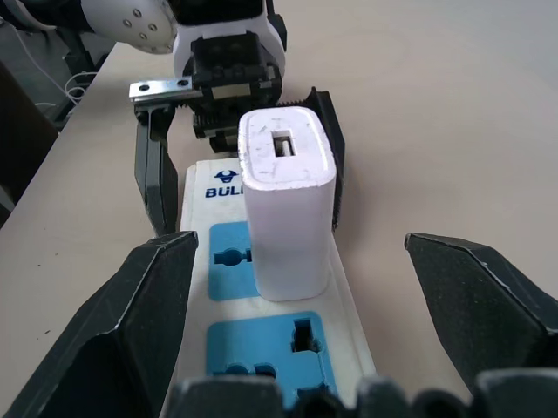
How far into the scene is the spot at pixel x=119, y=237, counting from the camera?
The spot at pixel x=119, y=237 sits about 0.173m away.

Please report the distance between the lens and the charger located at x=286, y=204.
Roughly 0.090m from the viewpoint.

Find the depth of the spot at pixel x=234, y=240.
Roughly 0.129m.

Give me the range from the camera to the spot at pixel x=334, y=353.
0.099m, roughly.

